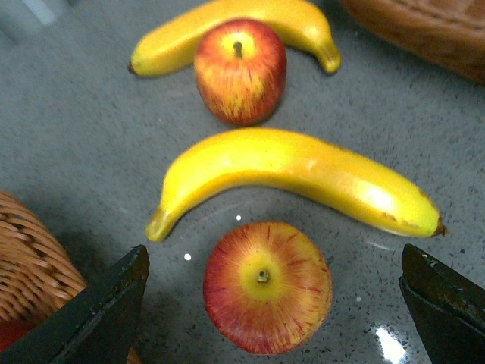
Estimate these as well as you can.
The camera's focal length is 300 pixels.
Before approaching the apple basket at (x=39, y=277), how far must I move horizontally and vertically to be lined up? left: 4.6 inches, down: 2.0 inches
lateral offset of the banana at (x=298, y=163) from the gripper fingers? right: 1.1 inches
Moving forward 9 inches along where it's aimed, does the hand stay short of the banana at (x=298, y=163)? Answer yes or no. no
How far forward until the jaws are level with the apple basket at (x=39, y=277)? 1.4 inches
